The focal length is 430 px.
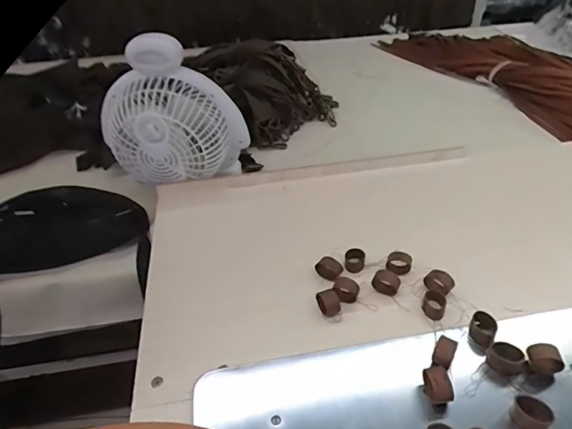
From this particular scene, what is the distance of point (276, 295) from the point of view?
0.530m

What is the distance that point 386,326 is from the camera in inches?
19.13

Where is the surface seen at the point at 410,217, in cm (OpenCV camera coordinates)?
(18.5, 0.4, 63.0)

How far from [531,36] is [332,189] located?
1.550 m

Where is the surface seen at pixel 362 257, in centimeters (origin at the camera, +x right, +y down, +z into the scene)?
(10.1, 5.7, 56.6)

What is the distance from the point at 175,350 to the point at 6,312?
1.058 feet

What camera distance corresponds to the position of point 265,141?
3.135 feet

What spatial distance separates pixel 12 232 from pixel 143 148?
0.241 metres

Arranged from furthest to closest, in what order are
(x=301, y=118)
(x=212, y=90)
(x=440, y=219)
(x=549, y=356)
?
(x=301, y=118)
(x=212, y=90)
(x=440, y=219)
(x=549, y=356)

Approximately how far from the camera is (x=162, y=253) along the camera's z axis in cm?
59.0

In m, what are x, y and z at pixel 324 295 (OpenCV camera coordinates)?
(0.045, 0.095, 0.499)

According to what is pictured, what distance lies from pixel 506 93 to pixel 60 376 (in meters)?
1.248

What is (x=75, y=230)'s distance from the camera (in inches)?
26.75

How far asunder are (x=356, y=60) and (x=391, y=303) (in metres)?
1.123

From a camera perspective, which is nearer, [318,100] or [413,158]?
[413,158]

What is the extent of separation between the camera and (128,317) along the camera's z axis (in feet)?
2.203

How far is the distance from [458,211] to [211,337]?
40.9 centimetres

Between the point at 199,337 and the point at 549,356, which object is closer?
the point at 549,356

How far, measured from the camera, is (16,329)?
0.639 meters

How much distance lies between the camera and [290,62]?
1.044 m

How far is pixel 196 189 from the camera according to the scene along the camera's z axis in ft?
2.386

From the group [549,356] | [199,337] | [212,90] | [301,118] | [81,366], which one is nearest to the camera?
[549,356]

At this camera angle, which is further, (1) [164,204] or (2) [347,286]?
(1) [164,204]
